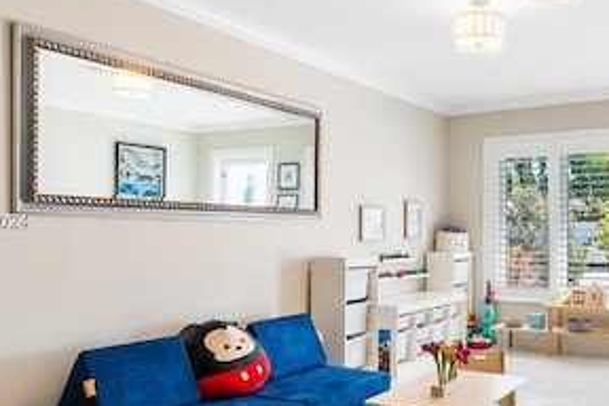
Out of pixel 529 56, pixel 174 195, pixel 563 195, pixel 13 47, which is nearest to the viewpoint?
pixel 13 47

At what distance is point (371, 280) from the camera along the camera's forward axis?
5218mm

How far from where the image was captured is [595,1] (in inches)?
142

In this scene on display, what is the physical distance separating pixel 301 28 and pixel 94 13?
138cm

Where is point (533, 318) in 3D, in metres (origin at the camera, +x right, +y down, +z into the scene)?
(2.30, 1.16, 5.99)

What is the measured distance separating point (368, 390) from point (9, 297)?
2.11 m

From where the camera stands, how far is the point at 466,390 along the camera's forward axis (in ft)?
10.8

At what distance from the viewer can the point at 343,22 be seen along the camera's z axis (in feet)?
14.3

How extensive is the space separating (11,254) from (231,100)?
1.68 metres

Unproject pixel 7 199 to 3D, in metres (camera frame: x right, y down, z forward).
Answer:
(-1.37, -0.01, 3.39)

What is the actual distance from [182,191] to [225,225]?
1.39ft

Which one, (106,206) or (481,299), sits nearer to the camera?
(106,206)

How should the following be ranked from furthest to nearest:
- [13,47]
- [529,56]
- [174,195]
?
[529,56], [174,195], [13,47]

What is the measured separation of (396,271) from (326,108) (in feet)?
5.43

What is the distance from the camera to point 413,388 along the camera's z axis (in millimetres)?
3443

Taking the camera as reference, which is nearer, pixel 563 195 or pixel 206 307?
pixel 206 307

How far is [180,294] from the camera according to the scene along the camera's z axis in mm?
4134

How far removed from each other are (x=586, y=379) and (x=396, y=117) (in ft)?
9.83

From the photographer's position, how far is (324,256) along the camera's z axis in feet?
16.7

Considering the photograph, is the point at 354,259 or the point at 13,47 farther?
the point at 354,259

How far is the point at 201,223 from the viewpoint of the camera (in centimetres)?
427

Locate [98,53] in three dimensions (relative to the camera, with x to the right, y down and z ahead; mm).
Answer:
(-1058, -795, 3732)

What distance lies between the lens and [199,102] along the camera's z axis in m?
4.25
